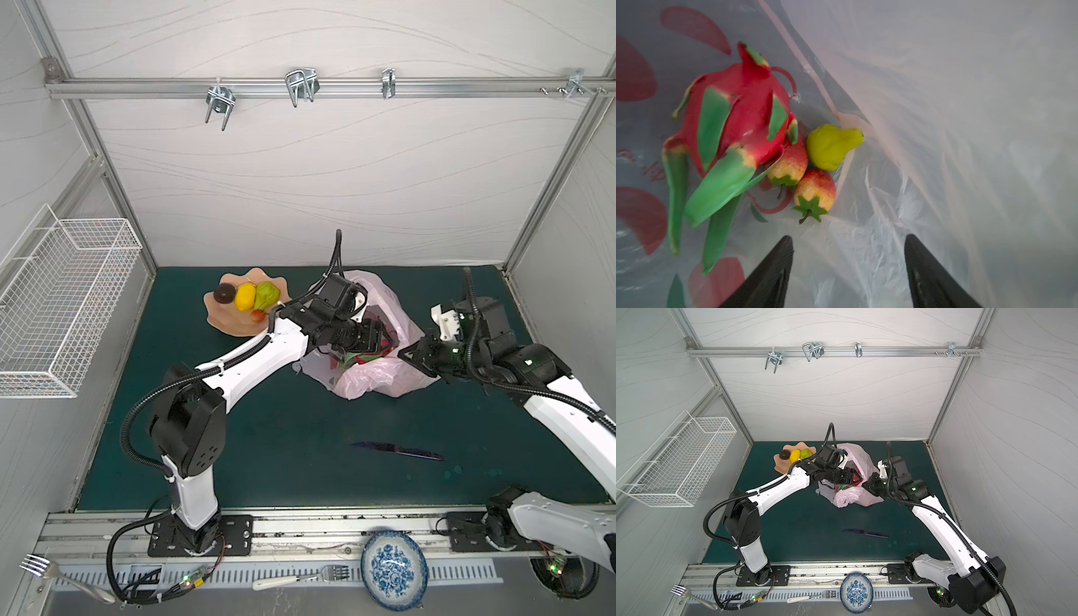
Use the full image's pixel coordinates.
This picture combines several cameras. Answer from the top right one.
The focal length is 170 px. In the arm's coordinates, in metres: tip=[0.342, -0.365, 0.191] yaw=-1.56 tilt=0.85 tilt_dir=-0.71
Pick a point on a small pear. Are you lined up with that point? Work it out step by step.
Small pear: at (831, 146)
Spot straight below the gripper: (770, 207)
Gap right in the image ~ 0.064 m
Gap up in the image ~ 0.074 m
Image right, in the arm's axes = (cos(yaw), sin(yaw)) = (cos(-1.56), sin(-1.56)) = (0.011, -1.000)
Image up, in the arm's axes = (-sin(yaw), cos(yaw)) = (1.000, 0.011)
Move = gap right * image right + gap up * image up = 0.064 * (0.011, -1.000) + 0.074 * (1.000, 0.011) = (0.075, -0.063) m
Target = tip + move = (0.342, -0.365) + (0.075, -0.063) = (0.417, -0.428) m
Distance to move = sqrt(0.075**2 + (-0.063)**2) = 0.098 m
Lined up (within 0.02 m)? 0.098 >= 0.02, so no
